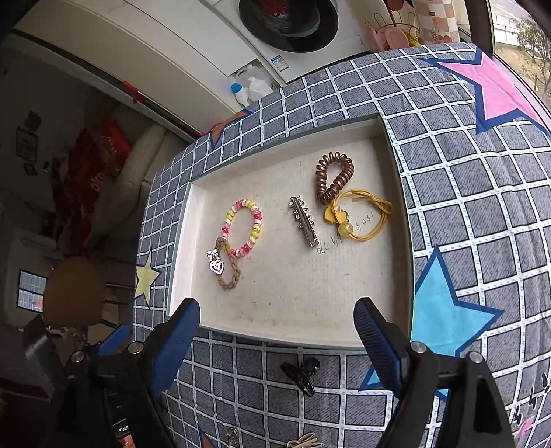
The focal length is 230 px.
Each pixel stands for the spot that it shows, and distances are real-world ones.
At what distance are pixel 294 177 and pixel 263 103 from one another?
185mm

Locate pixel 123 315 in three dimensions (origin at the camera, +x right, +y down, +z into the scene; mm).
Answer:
(-1360, 782, 1568)

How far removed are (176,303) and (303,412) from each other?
21.6 cm

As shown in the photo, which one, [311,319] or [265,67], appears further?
[265,67]

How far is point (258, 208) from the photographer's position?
0.267 metres

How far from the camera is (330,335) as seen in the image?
17.9cm

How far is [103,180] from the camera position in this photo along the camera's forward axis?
1639 millimetres

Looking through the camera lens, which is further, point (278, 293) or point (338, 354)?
point (278, 293)

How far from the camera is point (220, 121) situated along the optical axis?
1.136 m

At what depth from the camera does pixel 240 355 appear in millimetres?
224

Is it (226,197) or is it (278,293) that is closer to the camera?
(278,293)

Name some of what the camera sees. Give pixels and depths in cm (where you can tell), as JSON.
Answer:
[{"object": "silver hair clip", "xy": [303, 225], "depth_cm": 22.2}, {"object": "small metal charm", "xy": [231, 436]}, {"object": "yellow cord tie", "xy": [359, 214]}, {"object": "gold bow clip", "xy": [300, 443]}, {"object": "pink-yellow bead bracelet", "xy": [243, 227]}, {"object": "shallow white tray", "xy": [186, 227], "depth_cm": 32.3}]

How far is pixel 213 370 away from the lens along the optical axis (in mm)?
237

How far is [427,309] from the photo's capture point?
0.469 ft

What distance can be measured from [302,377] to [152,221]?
0.436 metres

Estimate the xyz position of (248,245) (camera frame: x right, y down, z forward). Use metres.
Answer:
(-0.030, 0.024, 0.254)

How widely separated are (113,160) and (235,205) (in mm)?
1567

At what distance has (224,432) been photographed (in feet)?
0.640
